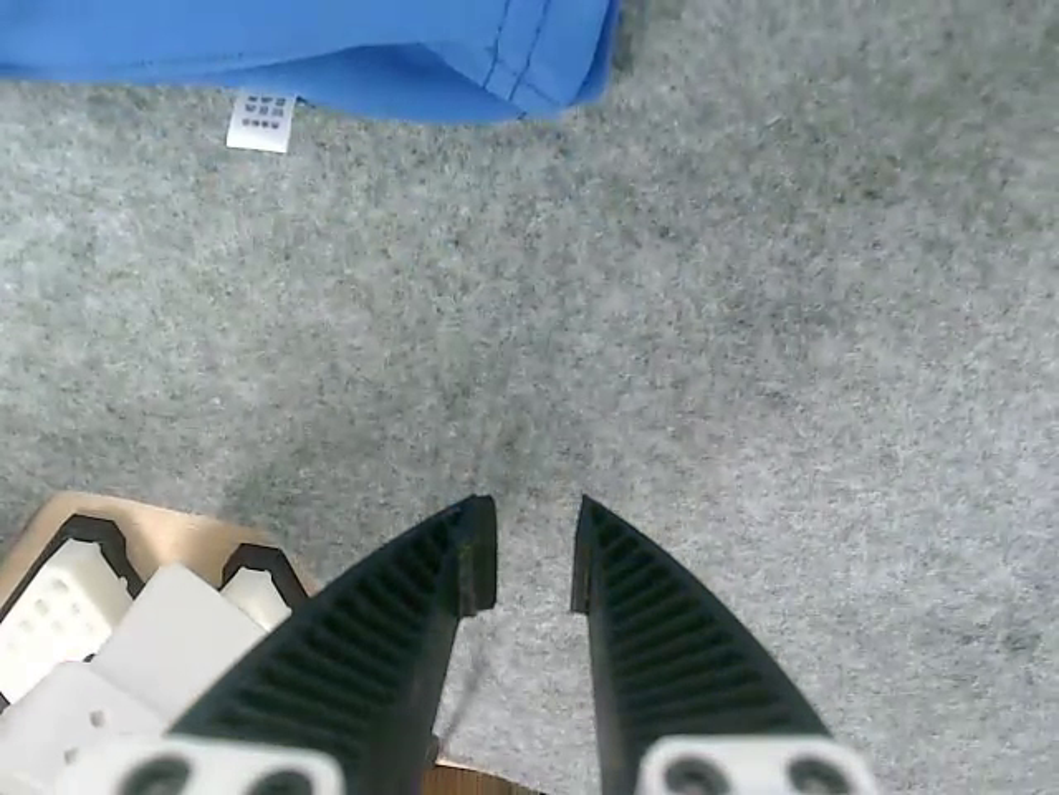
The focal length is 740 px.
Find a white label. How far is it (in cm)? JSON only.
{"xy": [263, 118], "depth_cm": 19.6}
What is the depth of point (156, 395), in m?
0.227
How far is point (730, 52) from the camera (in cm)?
18.7
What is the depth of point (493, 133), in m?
0.196
